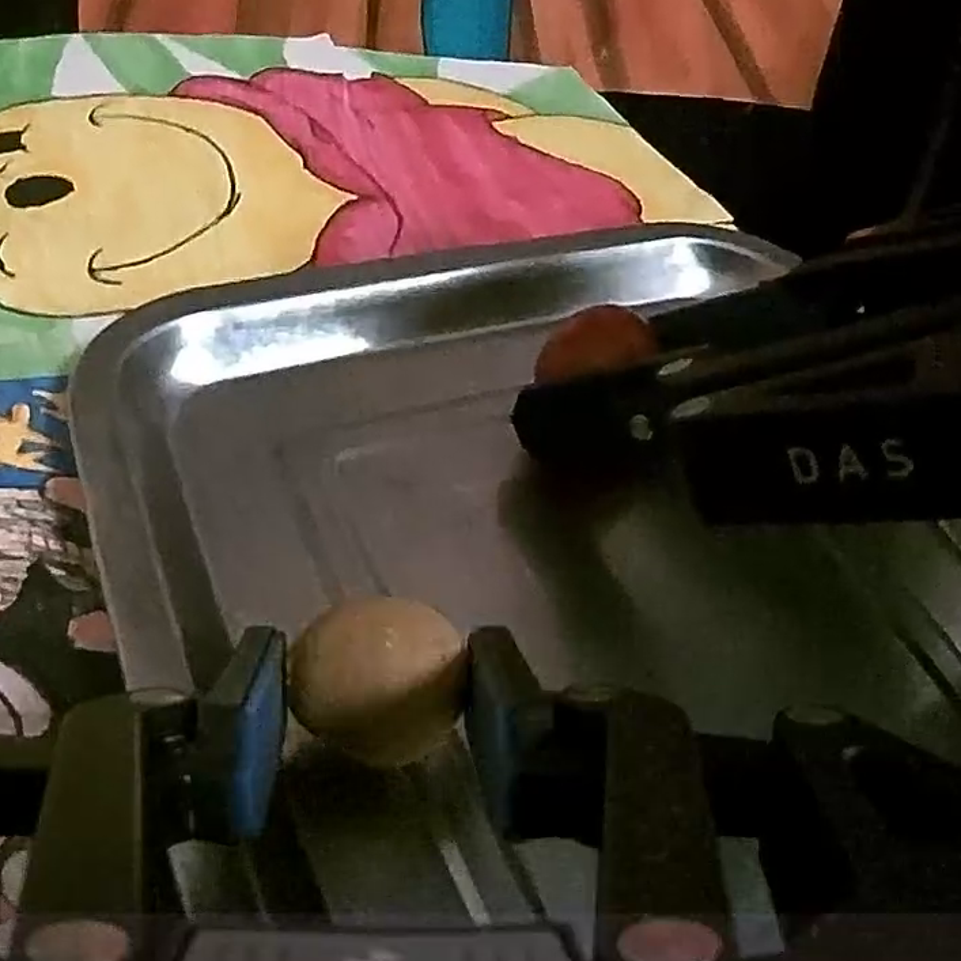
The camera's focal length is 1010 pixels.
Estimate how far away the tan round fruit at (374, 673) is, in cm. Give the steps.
Actual span ≈ 2.6 cm
Opposite edges: (361, 762), (387, 596)
Apparent span = √((387 - 361)² + (762 - 596)²) = 168 px
Distance from the camera = focal length · actual span / apparent span = 1010 · 2.6 / 168 = 15.6 cm
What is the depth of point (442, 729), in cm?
14.6
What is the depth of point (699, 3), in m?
0.71
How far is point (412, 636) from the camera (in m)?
0.15
